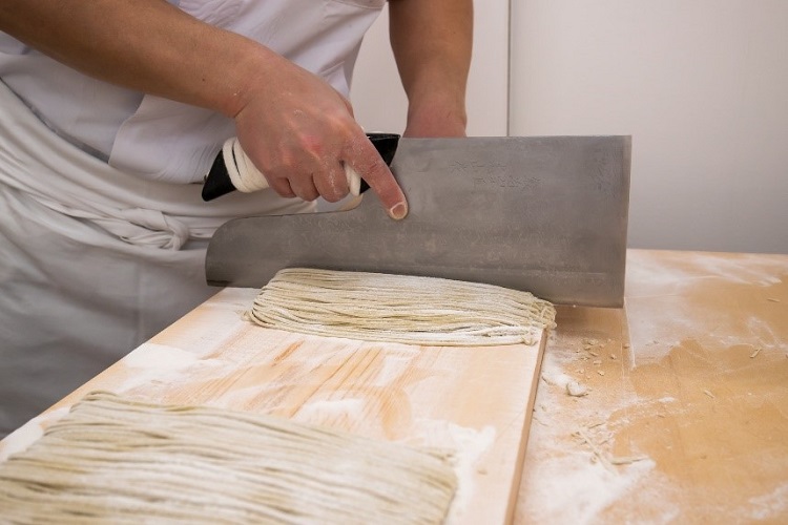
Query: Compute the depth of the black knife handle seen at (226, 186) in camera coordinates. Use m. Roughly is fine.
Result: 0.85 meters
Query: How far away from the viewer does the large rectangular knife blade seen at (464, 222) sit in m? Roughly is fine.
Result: 0.82 meters
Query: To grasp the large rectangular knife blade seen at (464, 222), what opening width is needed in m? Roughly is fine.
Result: 0.11 meters
